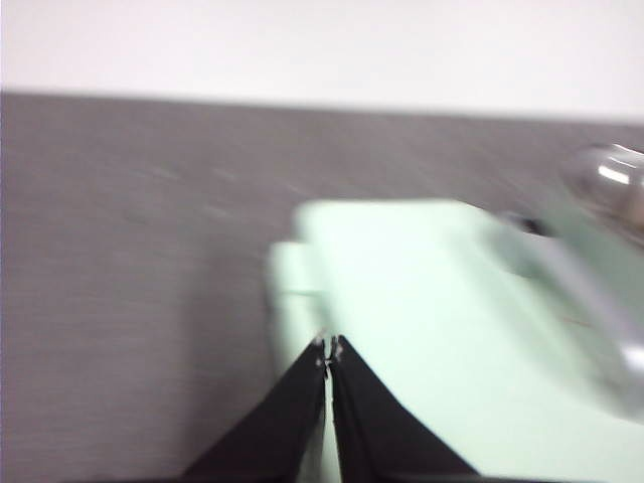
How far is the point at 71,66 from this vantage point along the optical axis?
0.604 metres

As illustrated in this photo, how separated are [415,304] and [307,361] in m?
0.188

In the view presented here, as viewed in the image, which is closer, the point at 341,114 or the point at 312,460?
the point at 312,460

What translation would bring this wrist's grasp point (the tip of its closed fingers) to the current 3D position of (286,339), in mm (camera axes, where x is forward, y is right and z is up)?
(145, -26, -28)

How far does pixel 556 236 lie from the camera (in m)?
0.317

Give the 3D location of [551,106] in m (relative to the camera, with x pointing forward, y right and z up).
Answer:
(0.793, 0.384, 0.235)

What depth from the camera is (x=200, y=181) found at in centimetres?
48.7

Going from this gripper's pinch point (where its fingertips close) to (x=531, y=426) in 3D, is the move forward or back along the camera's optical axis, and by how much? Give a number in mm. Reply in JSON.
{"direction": "forward", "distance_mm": 106}

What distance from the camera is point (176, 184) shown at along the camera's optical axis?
47.5cm

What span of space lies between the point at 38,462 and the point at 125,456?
47 mm

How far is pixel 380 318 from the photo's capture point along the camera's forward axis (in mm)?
270

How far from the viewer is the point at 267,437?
76 millimetres

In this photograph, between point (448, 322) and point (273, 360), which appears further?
point (273, 360)

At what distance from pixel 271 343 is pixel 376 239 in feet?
0.375

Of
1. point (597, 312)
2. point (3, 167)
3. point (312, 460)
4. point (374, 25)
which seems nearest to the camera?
point (312, 460)

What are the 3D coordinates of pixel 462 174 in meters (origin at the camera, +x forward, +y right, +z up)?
(0.582, 0.169, 0.086)

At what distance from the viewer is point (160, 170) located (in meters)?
0.489

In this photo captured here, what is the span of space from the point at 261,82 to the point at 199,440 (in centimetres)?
53.0

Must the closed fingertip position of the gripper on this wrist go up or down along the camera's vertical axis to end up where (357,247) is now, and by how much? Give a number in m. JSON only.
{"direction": "up", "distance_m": 0.026}

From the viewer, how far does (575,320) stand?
256 millimetres

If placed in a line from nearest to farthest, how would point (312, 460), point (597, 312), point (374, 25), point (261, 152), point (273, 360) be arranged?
point (312, 460), point (597, 312), point (273, 360), point (261, 152), point (374, 25)

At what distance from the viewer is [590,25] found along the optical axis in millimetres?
735

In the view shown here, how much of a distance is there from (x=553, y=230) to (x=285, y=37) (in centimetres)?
48.4

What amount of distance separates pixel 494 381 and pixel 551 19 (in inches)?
26.90

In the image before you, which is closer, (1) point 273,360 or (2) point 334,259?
(2) point 334,259

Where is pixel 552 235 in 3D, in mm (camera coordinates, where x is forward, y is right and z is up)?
(321, 156, 4)

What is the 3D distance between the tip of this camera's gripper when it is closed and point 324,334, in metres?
0.143
